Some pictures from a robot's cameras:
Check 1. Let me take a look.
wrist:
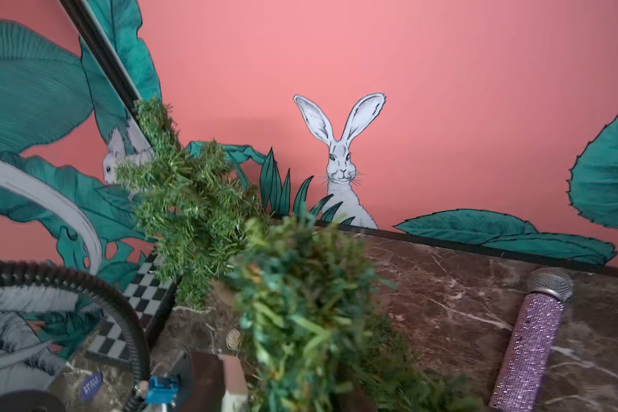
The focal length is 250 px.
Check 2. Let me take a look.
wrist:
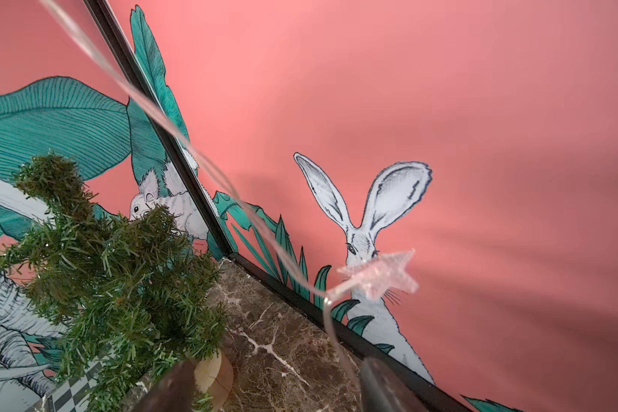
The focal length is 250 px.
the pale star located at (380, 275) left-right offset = right: 12 cm
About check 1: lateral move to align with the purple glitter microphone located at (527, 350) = right: 35 cm
